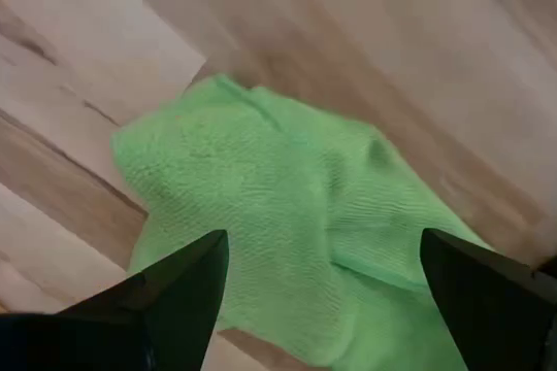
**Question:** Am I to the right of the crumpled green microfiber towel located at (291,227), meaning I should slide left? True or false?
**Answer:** true

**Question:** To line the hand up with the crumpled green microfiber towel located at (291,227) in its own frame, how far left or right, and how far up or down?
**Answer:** 13 mm left, then 23 mm down.

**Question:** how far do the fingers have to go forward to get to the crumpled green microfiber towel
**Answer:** Approximately 57 mm.

